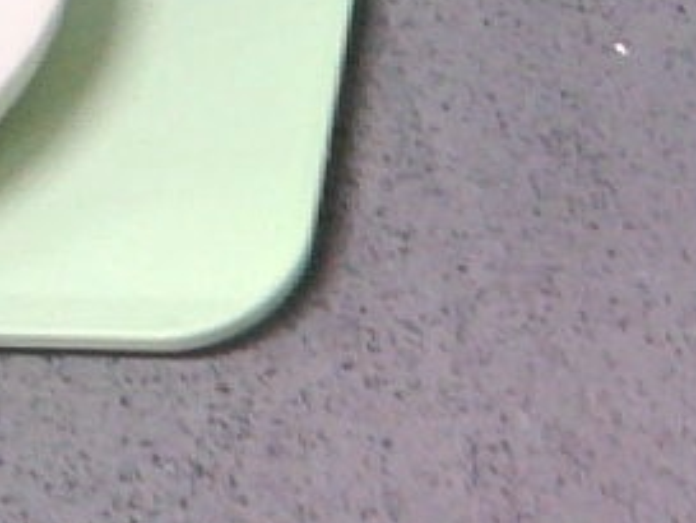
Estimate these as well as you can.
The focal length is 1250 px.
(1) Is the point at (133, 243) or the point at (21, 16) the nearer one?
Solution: point at (133, 243)
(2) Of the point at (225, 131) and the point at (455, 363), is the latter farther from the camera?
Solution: no
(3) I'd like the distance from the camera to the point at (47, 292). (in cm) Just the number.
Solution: 34.5
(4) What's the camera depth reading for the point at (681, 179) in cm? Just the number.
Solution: 33.9
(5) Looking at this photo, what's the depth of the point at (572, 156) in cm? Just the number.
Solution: 34.9
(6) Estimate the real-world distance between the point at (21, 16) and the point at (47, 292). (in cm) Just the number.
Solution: 10.6
